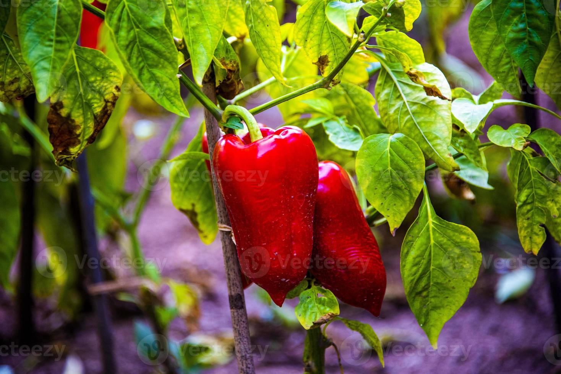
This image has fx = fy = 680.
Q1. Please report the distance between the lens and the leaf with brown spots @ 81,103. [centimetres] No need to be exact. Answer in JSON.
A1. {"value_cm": 41}

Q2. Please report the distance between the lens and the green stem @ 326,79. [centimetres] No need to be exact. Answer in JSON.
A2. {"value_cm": 43}

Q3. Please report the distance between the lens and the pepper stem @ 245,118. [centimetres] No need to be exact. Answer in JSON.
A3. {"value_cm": 43}

